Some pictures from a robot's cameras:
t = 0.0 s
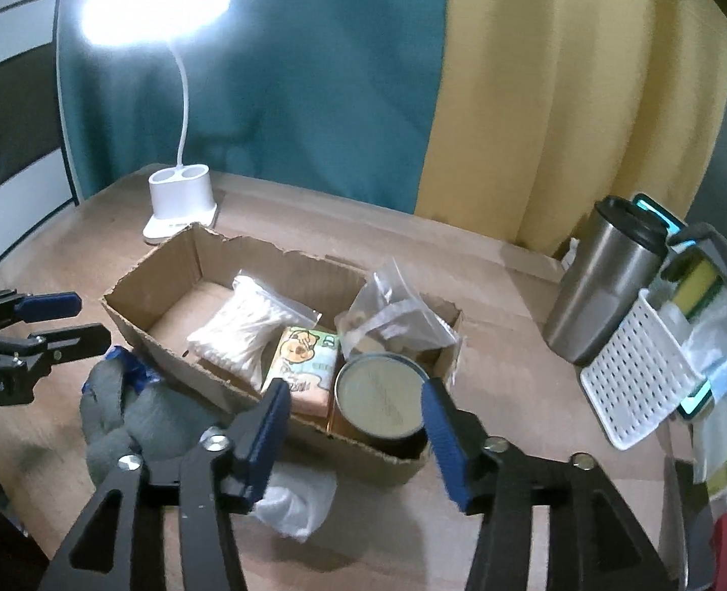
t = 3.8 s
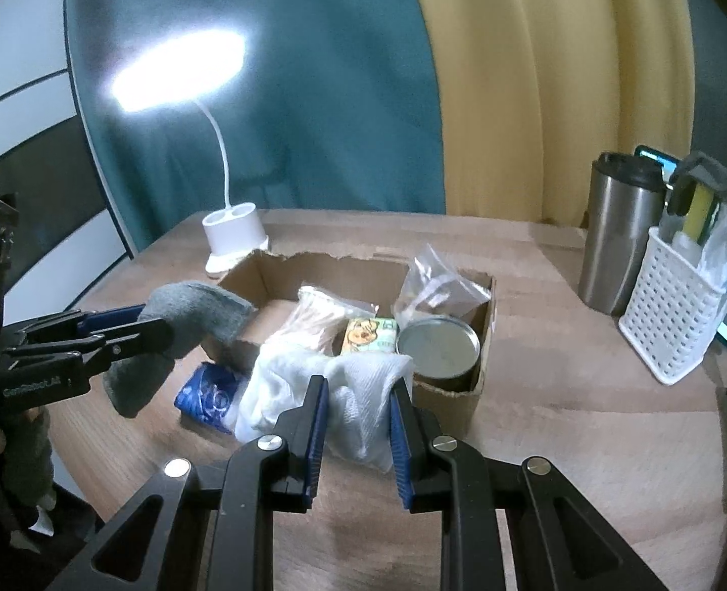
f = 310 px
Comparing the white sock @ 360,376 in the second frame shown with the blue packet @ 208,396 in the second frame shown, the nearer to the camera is the white sock.
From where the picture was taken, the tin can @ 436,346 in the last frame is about 0.197 meters away.
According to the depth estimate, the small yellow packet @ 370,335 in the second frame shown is 0.263 meters from the camera.
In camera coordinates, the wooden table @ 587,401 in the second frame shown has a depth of 0.200 meters.
